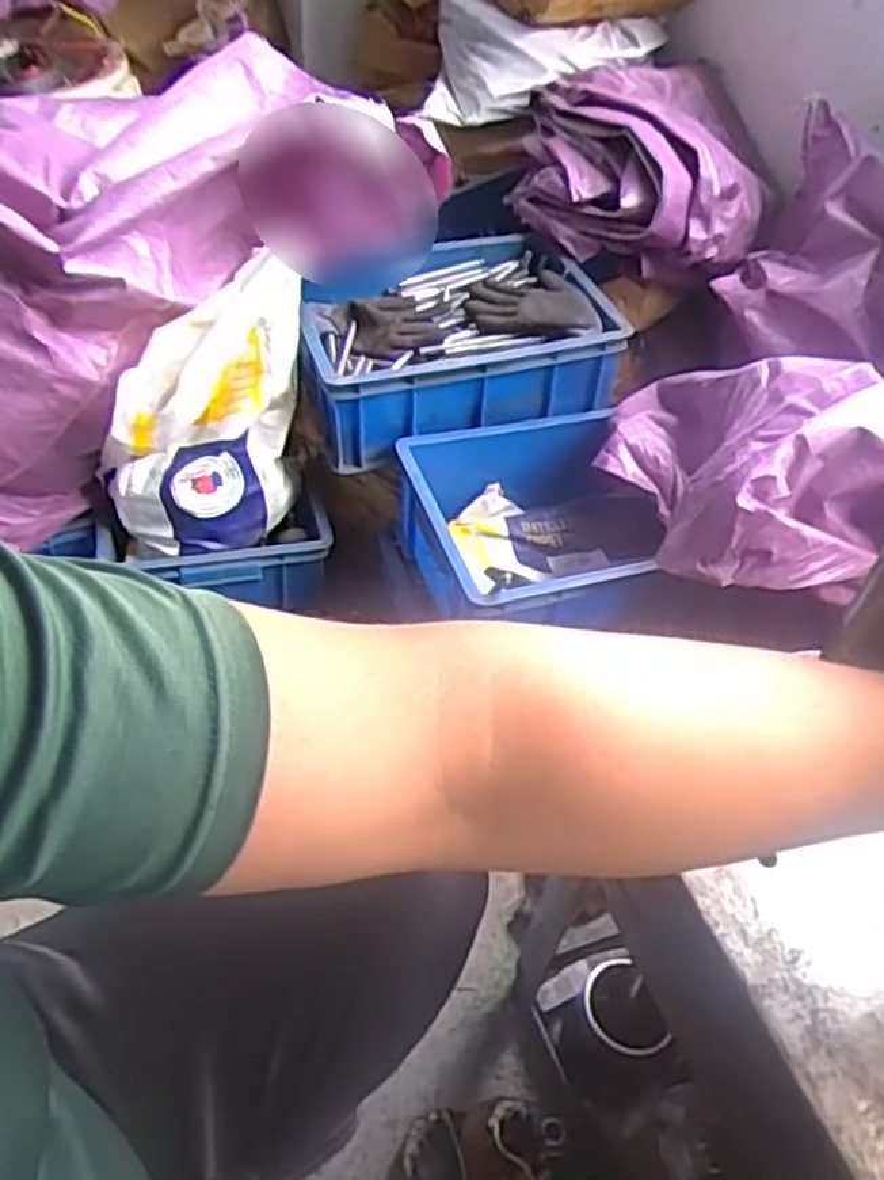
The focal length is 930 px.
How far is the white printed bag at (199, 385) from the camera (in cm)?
110.8
